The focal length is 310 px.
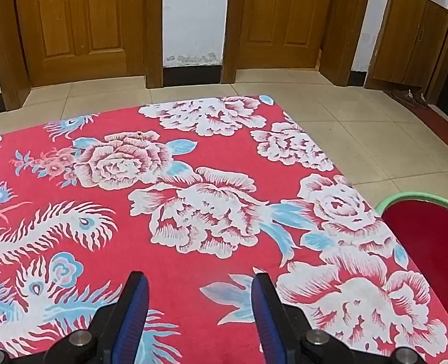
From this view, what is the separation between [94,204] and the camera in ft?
0.954

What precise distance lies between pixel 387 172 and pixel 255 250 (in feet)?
4.388

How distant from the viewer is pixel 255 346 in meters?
0.201

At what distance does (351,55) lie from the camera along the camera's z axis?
6.381ft

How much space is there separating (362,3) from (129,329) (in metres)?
2.243

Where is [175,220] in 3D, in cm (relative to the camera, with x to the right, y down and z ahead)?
(-4.6, 3.6, 28.6)

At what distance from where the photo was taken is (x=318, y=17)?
77.58 inches

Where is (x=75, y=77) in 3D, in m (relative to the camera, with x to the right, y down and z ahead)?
(-0.957, -0.699, 1.735)

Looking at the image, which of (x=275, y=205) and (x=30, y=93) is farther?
(x=30, y=93)

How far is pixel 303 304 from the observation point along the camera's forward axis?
23.1 centimetres

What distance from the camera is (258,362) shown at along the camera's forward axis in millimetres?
192

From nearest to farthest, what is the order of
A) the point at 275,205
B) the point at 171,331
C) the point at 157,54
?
the point at 171,331 < the point at 275,205 < the point at 157,54

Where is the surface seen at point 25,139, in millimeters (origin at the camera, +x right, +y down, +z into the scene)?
(-280, -65, 366)

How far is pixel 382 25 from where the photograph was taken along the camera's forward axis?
1795 millimetres

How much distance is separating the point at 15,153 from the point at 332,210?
406mm

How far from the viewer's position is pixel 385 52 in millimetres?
1941

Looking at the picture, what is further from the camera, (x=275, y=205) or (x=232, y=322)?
(x=275, y=205)

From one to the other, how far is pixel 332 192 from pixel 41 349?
0.330m

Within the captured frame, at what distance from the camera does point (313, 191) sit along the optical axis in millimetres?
335

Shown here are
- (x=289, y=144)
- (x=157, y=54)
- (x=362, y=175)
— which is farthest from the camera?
(x=157, y=54)

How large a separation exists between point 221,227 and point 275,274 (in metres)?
0.069

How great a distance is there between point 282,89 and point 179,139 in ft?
5.392

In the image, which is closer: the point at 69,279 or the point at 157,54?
the point at 69,279
